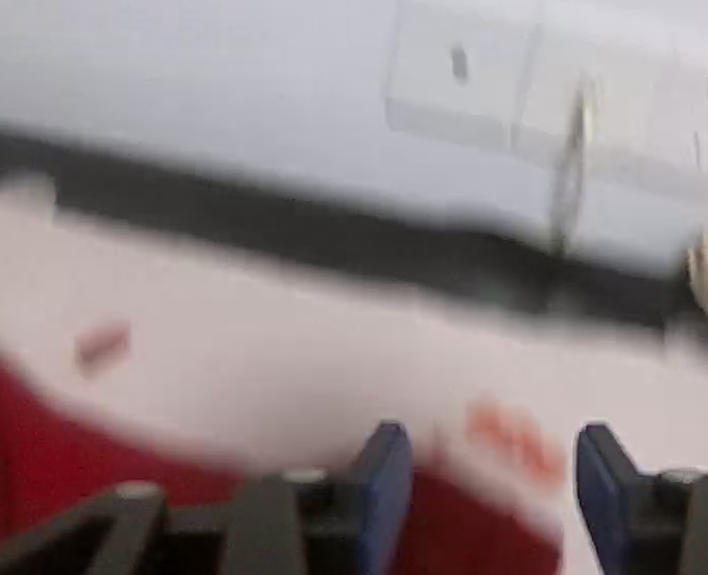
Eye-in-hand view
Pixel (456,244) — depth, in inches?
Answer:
Approximately 20.5 inches
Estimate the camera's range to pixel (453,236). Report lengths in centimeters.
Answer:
Approximately 52.6 centimeters
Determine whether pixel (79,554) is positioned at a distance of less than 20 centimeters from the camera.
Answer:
Yes
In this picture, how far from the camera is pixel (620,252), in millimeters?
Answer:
Approximately 529 millimeters
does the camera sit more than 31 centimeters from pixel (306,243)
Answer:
Yes
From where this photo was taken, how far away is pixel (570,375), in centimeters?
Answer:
Approximately 44.2 centimeters
